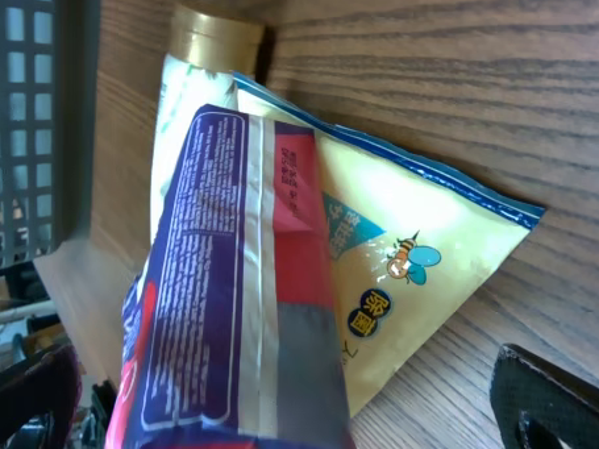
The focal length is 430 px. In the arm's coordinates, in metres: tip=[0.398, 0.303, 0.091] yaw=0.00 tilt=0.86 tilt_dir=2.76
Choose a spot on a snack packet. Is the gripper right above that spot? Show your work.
Snack packet: at (425, 231)
Going straight down, the gripper lands at: (457, 285)
Gap right in the picture ≈ -0.012 m
Gap up in the picture ≈ 0.018 m
Picture right, in the arm's axes = (cos(yaw), sin(yaw)) = (cos(0.00), sin(0.00)) = (1.000, 0.000)
Picture up, in the arm's axes = (-sin(yaw), cos(yaw)) = (0.000, 1.000)
Move = gap right × picture right + gap up × picture up = -0.012 × (1.000, 0.000) + 0.018 × (0.000, 1.000) = (-0.012, 0.018) m
Goal = tip + move = (0.398, 0.303) + (-0.012, 0.018) = (0.386, 0.321) m
Length of the move = √((-0.012)² + 0.018²) = 0.022 m
Lined up (within 0.02 m)? 0.022 ≥ 0.02, so no
